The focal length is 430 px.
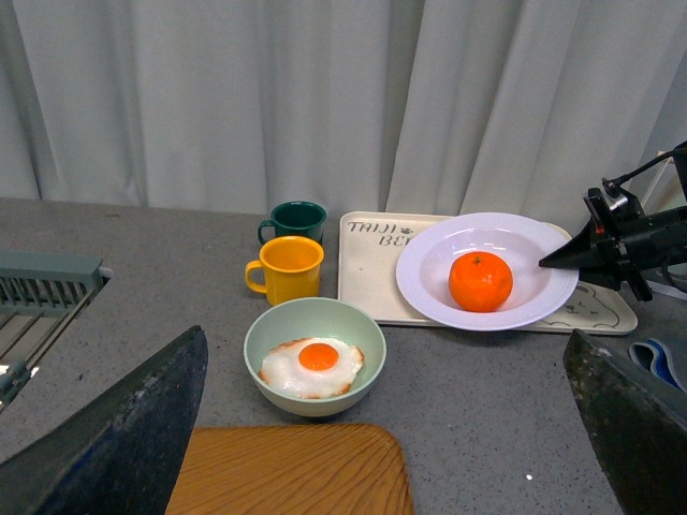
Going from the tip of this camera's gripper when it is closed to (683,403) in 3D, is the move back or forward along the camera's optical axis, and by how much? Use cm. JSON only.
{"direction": "back", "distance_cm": 2.9}

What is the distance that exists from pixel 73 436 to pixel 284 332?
39.4cm

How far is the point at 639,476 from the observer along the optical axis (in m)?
0.078

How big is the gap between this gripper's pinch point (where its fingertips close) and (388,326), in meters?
0.427

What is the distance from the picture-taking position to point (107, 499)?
65 mm

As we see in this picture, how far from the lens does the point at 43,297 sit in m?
0.608

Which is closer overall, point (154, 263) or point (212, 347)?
point (212, 347)

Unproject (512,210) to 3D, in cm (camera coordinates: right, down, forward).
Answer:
(27.9, -8.8, 70.4)

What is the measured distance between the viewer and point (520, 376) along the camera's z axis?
0.463 meters

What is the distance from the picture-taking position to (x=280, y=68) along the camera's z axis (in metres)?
0.613

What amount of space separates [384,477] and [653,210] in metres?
0.556

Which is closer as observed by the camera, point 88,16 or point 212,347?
point 212,347

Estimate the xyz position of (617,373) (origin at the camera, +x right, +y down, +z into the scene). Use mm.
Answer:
(53, 21, 82)

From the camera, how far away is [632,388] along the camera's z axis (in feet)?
0.256

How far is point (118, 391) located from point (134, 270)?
1.875ft

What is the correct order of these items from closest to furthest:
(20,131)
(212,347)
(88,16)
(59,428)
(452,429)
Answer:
1. (59,428)
2. (452,429)
3. (212,347)
4. (88,16)
5. (20,131)

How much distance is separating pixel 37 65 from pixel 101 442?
73.6 centimetres

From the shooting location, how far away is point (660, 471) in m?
0.073

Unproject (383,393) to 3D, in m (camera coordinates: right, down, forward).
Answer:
(0.041, 0.131, 0.433)

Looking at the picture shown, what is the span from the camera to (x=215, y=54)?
1.940 ft

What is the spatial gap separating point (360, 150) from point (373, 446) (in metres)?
0.446

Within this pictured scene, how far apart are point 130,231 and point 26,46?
0.282 meters

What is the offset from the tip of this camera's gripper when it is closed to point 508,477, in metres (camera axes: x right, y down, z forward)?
(0.130, 0.163, 0.259)

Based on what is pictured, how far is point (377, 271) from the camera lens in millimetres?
610

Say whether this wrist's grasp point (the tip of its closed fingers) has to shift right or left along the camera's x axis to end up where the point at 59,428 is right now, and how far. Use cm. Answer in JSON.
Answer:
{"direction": "left", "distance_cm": 5.5}

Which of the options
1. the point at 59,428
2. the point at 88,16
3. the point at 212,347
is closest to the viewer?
the point at 59,428

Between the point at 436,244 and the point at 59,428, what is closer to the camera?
the point at 59,428
